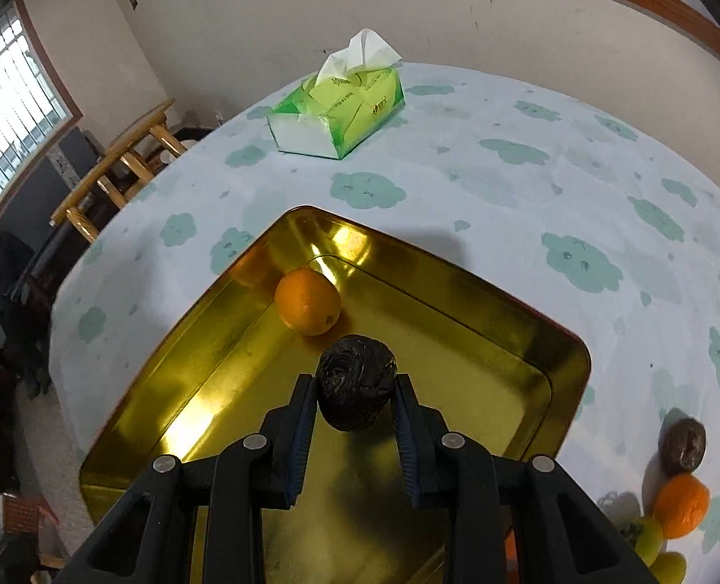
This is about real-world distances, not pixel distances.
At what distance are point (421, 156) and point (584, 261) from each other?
0.168 m

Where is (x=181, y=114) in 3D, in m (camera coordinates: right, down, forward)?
(-1.452, -1.491, 1.904)

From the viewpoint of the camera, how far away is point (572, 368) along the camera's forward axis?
0.104 meters

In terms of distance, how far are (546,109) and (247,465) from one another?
44.6 cm

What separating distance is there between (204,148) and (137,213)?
0.144 meters

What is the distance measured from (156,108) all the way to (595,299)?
8.683 ft

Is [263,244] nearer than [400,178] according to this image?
Yes

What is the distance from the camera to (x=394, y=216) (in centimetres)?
22.2

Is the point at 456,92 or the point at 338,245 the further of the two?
the point at 456,92

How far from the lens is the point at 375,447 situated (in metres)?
0.138

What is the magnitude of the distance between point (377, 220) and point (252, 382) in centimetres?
14.3

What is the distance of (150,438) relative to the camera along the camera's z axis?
14.8cm

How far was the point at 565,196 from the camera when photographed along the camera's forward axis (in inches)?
8.03

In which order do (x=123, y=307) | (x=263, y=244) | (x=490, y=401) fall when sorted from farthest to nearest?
(x=123, y=307)
(x=263, y=244)
(x=490, y=401)

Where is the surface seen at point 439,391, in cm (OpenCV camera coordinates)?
(4.1, 5.1, 14.8)

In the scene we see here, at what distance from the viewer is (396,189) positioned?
239 millimetres

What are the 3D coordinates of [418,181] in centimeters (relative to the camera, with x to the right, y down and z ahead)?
(4.9, -9.2, 23.9)

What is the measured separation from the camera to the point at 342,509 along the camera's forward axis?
0.406 feet

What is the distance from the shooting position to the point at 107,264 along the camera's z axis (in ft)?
0.956

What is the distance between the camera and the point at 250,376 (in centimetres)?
17.2

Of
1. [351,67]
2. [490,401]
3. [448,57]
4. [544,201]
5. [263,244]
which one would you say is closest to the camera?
[490,401]

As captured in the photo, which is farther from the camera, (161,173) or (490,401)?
(161,173)

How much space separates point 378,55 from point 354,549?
1.345ft
